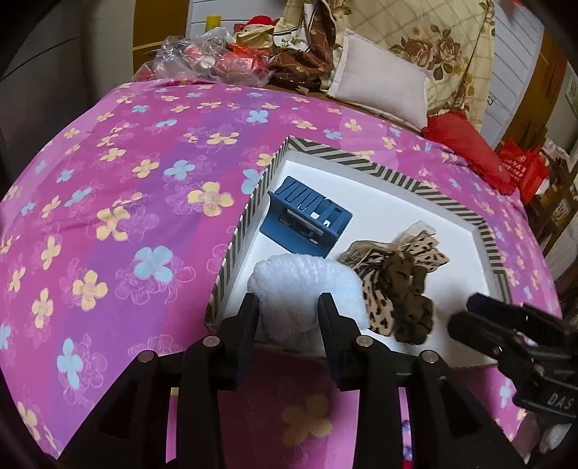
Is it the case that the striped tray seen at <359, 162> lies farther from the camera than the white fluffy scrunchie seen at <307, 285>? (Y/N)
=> Y
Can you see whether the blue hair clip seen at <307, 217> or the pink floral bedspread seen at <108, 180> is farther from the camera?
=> the pink floral bedspread
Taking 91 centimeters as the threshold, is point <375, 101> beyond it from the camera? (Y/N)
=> N
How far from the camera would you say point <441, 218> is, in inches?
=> about 10.9 inches
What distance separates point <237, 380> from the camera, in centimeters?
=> about 6.6 centimeters
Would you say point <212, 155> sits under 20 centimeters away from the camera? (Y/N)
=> N
